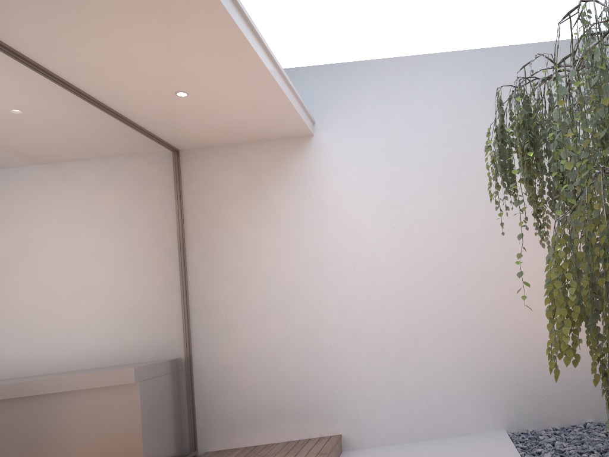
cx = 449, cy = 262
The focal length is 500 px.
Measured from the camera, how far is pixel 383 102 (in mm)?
4220

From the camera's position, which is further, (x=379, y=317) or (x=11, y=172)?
(x=379, y=317)

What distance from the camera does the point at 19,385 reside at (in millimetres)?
2344

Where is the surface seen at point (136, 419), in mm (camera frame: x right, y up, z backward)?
(-1965, -1007, -3212)

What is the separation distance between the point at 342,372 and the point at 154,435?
4.39 feet

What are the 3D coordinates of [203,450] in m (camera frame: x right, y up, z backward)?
(-1.88, -1.49, -3.95)

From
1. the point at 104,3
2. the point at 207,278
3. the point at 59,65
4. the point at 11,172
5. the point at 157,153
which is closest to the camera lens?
the point at 104,3

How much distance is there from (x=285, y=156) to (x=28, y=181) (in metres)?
1.87

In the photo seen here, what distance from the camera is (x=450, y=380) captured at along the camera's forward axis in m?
4.05

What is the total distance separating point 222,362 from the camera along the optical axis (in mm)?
4011

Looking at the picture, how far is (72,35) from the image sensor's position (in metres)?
2.45

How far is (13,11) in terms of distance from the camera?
2222mm

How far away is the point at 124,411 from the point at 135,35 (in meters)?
2.18

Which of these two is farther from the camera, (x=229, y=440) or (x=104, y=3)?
(x=229, y=440)

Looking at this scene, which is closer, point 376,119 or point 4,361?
point 4,361

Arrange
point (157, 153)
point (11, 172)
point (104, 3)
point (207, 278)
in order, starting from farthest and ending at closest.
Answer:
point (207, 278) → point (157, 153) → point (11, 172) → point (104, 3)

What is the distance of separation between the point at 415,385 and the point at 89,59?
9.87 ft

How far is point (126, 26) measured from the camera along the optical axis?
95.6 inches

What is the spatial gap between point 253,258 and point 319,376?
1.11 metres

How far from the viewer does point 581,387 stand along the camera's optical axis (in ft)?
13.4

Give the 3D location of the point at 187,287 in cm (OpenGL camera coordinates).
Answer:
(-208, -20, -404)

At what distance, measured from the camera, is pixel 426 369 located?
405 centimetres

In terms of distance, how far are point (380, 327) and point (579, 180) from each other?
2.78 metres
